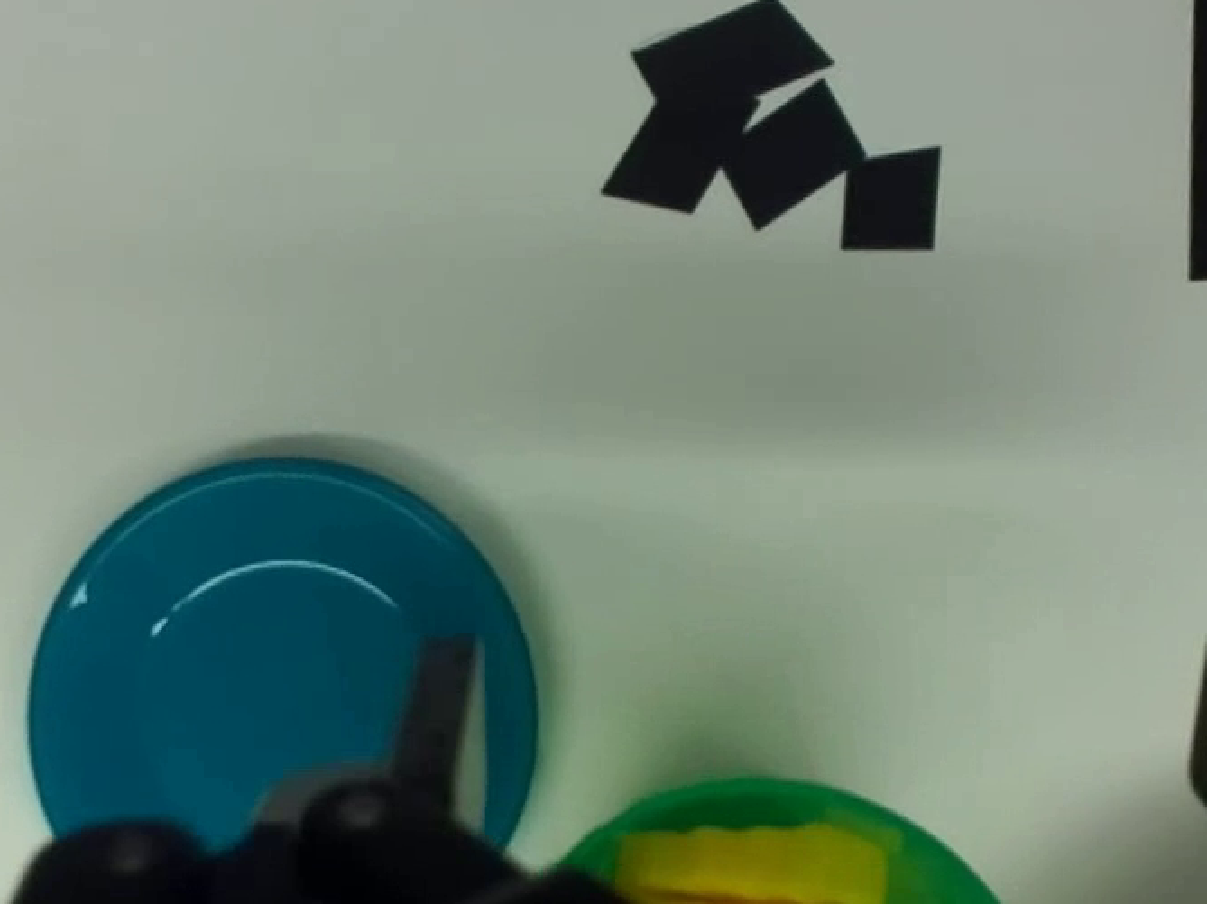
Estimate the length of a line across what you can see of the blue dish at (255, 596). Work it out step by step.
Actual size ≈ 9.6 cm
Edges: (37, 657), (527, 648)
Apparent size = √((527 - 37)² + (657 - 648)²) = 490 px
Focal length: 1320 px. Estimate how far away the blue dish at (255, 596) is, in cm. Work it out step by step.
Depth = focal length · actual size / apparent size = 1320 · 9.6 / 490 = 25.9 cm
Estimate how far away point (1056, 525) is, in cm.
25.2
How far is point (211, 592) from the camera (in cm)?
25.7
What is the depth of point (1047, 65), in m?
0.254
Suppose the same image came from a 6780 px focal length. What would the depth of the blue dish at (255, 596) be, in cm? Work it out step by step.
Depth = focal length · actual size / apparent size = 6780 · 9.6 / 490 = 132.8 cm
